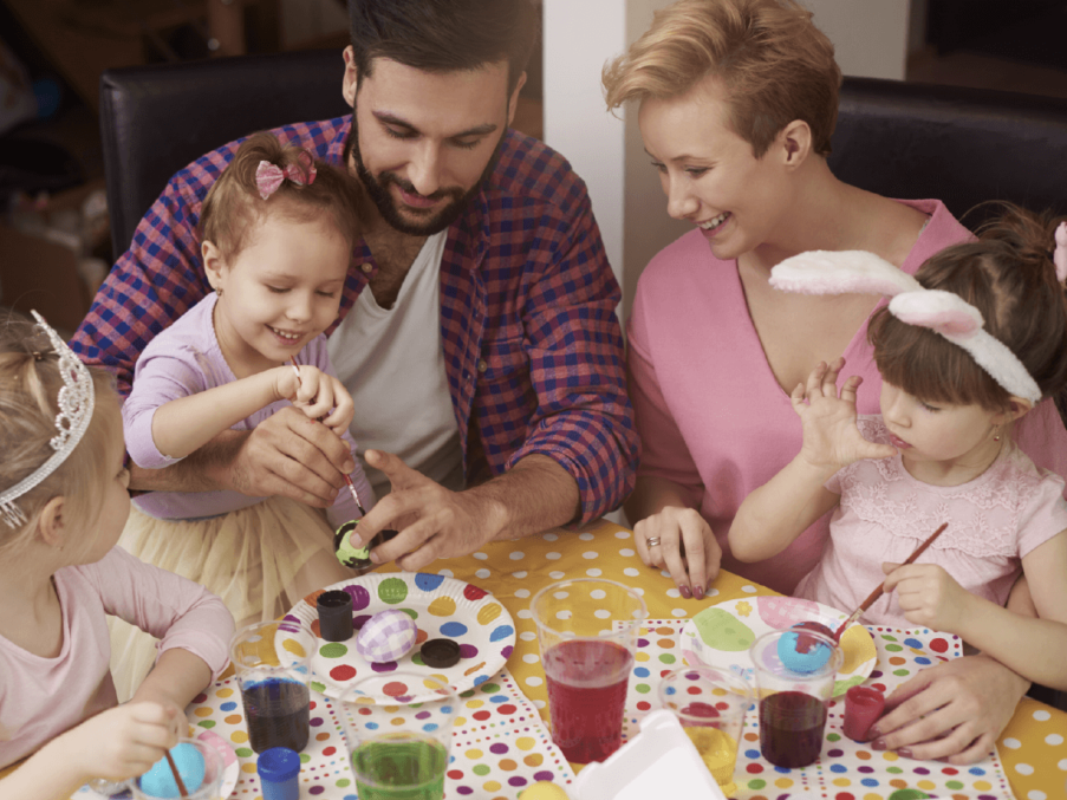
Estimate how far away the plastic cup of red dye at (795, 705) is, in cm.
114.0
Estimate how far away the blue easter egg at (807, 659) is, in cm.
116.8
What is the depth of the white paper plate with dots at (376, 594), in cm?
137.5
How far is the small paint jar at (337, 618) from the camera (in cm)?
134.6
